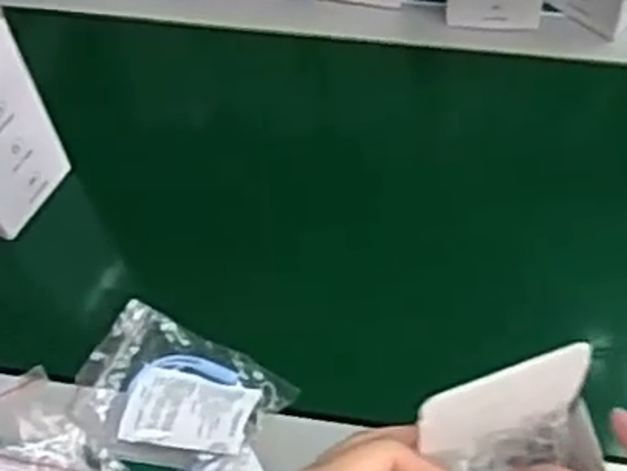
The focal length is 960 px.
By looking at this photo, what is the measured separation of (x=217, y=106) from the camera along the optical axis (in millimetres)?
1006

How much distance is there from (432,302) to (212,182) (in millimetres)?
225

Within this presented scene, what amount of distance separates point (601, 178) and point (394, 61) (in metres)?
0.201

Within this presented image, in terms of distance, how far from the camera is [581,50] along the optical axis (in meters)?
0.744

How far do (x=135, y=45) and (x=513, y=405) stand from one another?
2.290 ft

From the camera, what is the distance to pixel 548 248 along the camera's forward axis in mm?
843

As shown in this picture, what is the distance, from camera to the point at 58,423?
1.918 ft

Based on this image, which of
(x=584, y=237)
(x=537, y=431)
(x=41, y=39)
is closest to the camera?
(x=537, y=431)

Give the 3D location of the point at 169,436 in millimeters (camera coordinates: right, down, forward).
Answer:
(-87, 121, 590)

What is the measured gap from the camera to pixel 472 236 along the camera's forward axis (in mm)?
850

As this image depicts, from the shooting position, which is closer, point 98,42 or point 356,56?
point 356,56

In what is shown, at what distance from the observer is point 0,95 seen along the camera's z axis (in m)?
0.600

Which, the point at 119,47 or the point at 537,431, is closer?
the point at 537,431

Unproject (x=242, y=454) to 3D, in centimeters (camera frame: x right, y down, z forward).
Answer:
(-4.3, 13.1, 58.7)

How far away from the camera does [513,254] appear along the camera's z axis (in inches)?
33.51

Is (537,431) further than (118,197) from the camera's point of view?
No

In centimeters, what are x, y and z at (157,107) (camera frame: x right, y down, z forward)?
(-16.3, -13.4, 100.3)

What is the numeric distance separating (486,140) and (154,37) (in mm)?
368

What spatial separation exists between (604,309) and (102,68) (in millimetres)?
548

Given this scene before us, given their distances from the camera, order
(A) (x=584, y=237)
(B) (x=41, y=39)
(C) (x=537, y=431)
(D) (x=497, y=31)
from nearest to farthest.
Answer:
(C) (x=537, y=431)
(D) (x=497, y=31)
(A) (x=584, y=237)
(B) (x=41, y=39)

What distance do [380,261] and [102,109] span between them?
34.6cm

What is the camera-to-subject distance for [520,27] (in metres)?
0.734

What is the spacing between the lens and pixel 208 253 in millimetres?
859
